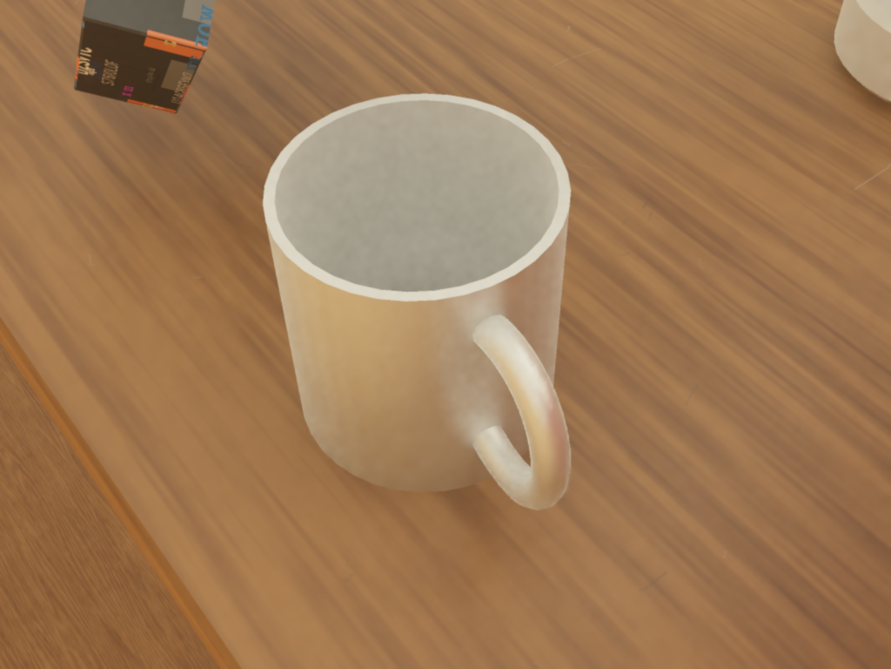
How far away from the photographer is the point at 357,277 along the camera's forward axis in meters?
0.360

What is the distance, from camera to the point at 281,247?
0.277m

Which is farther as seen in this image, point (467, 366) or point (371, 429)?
point (371, 429)

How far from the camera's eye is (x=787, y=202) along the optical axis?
40.7 centimetres

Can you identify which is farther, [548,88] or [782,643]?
[548,88]

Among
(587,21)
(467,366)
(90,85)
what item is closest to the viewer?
(467,366)

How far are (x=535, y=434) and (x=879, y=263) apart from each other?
0.607 feet

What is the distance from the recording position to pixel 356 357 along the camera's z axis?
28.6 cm

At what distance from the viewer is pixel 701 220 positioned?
402 millimetres

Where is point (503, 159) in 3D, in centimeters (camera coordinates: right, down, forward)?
(1.7, -5.1, 32.0)

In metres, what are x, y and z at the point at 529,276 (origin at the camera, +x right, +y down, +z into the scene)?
(0.021, -0.014, 0.275)

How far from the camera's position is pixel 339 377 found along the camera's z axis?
0.973ft

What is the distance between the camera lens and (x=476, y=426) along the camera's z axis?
12.13 inches

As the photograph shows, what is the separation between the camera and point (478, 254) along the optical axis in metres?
0.357

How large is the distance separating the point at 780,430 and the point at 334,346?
145 millimetres

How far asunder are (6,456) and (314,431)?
949mm

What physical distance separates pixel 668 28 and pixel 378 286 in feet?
0.665

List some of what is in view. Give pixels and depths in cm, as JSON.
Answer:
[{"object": "mug", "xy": [426, 351], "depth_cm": 27.9}]
